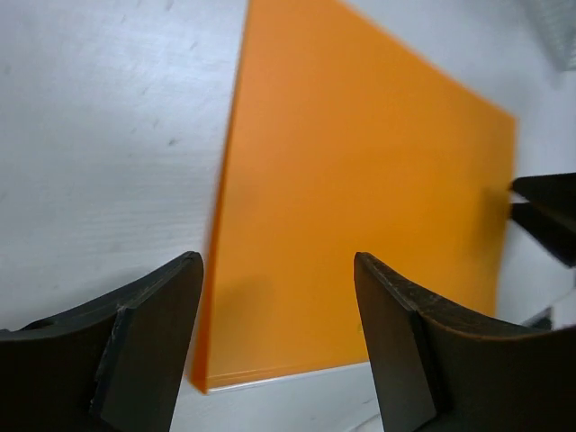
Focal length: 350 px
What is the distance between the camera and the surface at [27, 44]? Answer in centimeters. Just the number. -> 13.5
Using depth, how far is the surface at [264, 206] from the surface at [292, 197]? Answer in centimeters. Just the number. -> 2.1
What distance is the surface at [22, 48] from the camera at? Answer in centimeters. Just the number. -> 13.4
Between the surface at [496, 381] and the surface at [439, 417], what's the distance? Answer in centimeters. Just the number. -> 2.4
